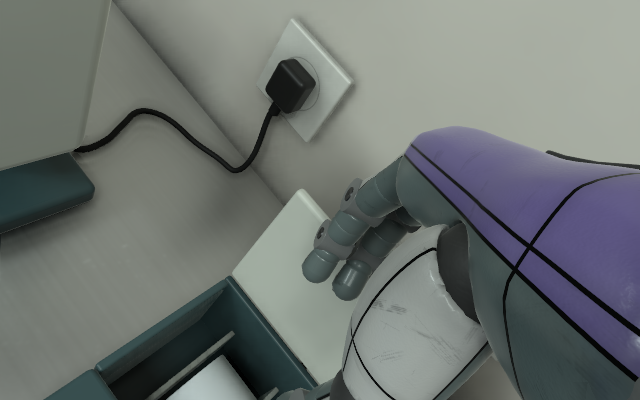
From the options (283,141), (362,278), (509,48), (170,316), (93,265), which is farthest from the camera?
(283,141)

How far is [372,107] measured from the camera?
0.385 metres

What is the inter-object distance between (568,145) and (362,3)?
192 mm

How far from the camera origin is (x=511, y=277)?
0.068m

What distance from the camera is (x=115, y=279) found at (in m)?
0.356

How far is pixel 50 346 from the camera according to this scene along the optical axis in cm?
30.7

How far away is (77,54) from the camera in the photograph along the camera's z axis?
23.5cm

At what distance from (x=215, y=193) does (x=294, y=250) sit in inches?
8.51

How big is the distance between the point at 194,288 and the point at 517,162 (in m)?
0.344

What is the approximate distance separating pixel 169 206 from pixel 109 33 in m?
0.244

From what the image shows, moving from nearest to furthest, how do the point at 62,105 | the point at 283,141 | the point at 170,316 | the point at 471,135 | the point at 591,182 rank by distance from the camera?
the point at 591,182, the point at 471,135, the point at 62,105, the point at 170,316, the point at 283,141

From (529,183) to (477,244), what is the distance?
14mm

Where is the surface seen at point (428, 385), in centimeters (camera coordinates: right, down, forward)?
(2.3, 3.9, 9.1)

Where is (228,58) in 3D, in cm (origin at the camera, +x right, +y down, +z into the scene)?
(-9.8, -15.2, 46.9)

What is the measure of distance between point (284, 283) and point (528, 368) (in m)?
0.226

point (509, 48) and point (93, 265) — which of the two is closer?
point (509, 48)

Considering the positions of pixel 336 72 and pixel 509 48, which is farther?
pixel 336 72

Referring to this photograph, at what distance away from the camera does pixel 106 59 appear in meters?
0.487

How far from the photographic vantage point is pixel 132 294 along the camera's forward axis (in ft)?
1.168

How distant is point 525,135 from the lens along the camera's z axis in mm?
318

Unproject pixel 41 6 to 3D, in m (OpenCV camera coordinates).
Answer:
(-0.127, -0.088, 0.199)

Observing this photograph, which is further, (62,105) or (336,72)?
(336,72)

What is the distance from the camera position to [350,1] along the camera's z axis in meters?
0.362
